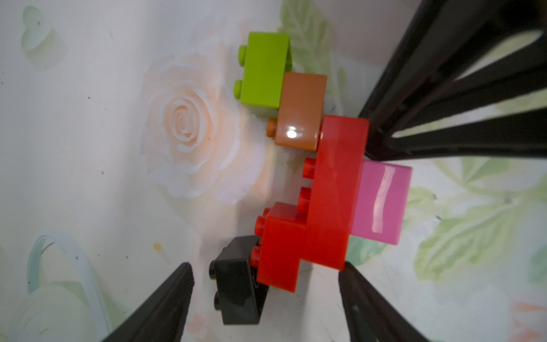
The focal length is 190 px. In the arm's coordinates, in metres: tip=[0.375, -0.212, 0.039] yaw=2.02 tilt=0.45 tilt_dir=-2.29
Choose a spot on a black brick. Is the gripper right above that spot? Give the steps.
Black brick: at (236, 290)
Where the gripper would land: (268, 271)
Error right in the picture ≈ -0.017 m
Error up in the picture ≈ -0.013 m
Picture right, in the arm's axes = (cos(yaw), sin(yaw)) = (cos(2.02), sin(2.02)) = (-0.434, 0.901)
Picture up, in the arm's axes = (-sin(yaw), cos(yaw)) = (-0.901, -0.434)
Move = error right × picture right + error up × picture up = -0.017 × (-0.434, 0.901) + (-0.013) × (-0.901, -0.434) = (0.019, -0.010) m
Goal = tip + move = (0.375, -0.212) + (0.019, -0.010) = (0.394, -0.222) m
Distance to move = √(0.019² + (-0.010)²) = 0.021 m
Lined up (within 0.02 m)? 0.021 ≥ 0.02, so no
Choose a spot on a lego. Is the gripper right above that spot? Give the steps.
Lego: at (334, 192)
Where the gripper would land: (268, 271)
Error right in the picture ≈ 0.031 m
Error up in the picture ≈ 0.038 m
Picture right, in the arm's axes = (cos(yaw), sin(yaw)) = (cos(2.02), sin(2.02)) = (-0.434, 0.901)
Picture up, in the arm's axes = (-sin(yaw), cos(yaw)) = (-0.901, -0.434)
Move = error right × picture right + error up × picture up = 0.031 × (-0.434, 0.901) + 0.038 × (-0.901, -0.434) = (-0.048, 0.011) m
Goal = tip + move = (0.375, -0.212) + (-0.048, 0.011) = (0.327, -0.201) m
Distance to move = √((-0.048)² + 0.011²) = 0.049 m
Lined up (within 0.02 m)? 0.049 ≥ 0.02, so no
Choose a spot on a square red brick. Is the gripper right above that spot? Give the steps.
Square red brick: at (281, 251)
Where the gripper would land: (268, 271)
Error right in the picture ≈ 0.007 m
Error up in the picture ≈ 0.010 m
Picture right, in the arm's axes = (cos(yaw), sin(yaw)) = (cos(2.02), sin(2.02)) = (-0.434, 0.901)
Picture up, in the arm's axes = (-sin(yaw), cos(yaw)) = (-0.901, -0.434)
Move = error right × picture right + error up × picture up = 0.007 × (-0.434, 0.901) + 0.010 × (-0.901, -0.434) = (-0.012, 0.002) m
Goal = tip + move = (0.375, -0.212) + (-0.012, 0.002) = (0.363, -0.210) m
Distance to move = √((-0.012)² + 0.002²) = 0.012 m
Lined up (within 0.02 m)? 0.012 < 0.02, so yes
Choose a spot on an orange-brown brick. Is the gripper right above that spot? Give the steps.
Orange-brown brick: at (298, 113)
Where the gripper would land: (268, 271)
Error right in the picture ≈ 0.014 m
Error up in the picture ≈ 0.073 m
Picture right, in the arm's axes = (cos(yaw), sin(yaw)) = (cos(2.02), sin(2.02)) = (-0.434, 0.901)
Picture up, in the arm's axes = (-sin(yaw), cos(yaw)) = (-0.901, -0.434)
Move = error right × picture right + error up × picture up = 0.014 × (-0.434, 0.901) + 0.073 × (-0.901, -0.434) = (-0.072, -0.019) m
Goal = tip + move = (0.375, -0.212) + (-0.072, -0.019) = (0.303, -0.231) m
Distance to move = √((-0.072)² + (-0.019)²) = 0.074 m
Lined up (within 0.02 m)? 0.074 ≥ 0.02, so no
